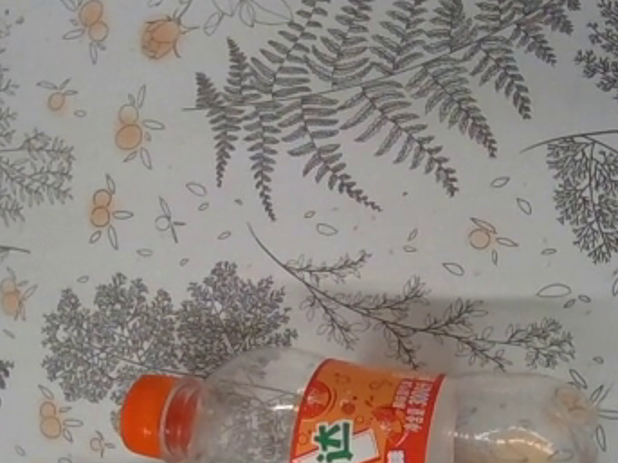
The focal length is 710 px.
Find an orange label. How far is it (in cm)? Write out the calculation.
Location: (364, 418)
Endpoints: (292, 445), (424, 462)
Apparent span = √((424 - 292)² + (462 - 445)²) = 133 px
Real span ≈ 4.0 cm
Distance from the camera = focal length · real span / apparent span = 710 · 4.0 / 133 = 21.4 cm
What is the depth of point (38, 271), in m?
0.320
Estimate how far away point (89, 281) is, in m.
0.311
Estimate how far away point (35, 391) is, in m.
0.319
